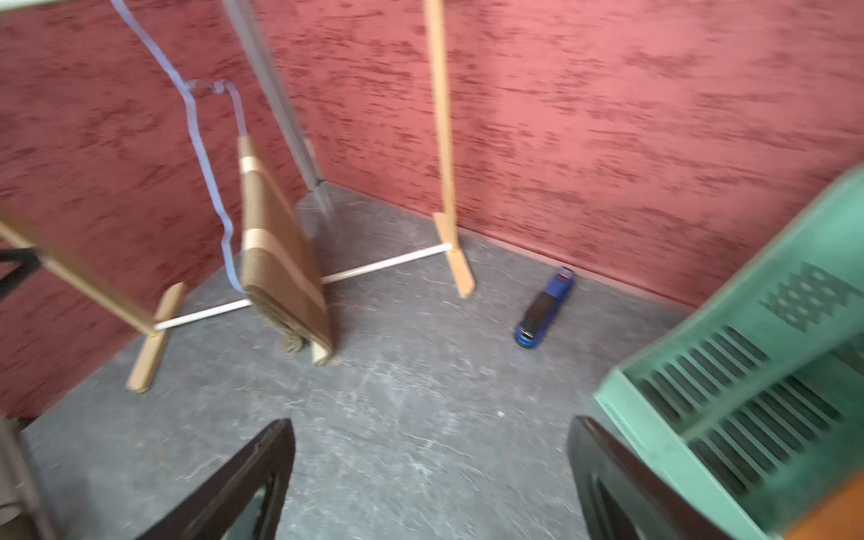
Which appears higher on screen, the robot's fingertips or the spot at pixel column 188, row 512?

The robot's fingertips.

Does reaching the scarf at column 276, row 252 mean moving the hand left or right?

Left.

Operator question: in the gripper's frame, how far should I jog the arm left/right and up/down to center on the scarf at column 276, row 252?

Left: 8.2 inches, down: 3.2 inches.

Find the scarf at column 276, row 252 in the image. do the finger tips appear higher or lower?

Lower.

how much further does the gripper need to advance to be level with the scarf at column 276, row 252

12.4 inches.

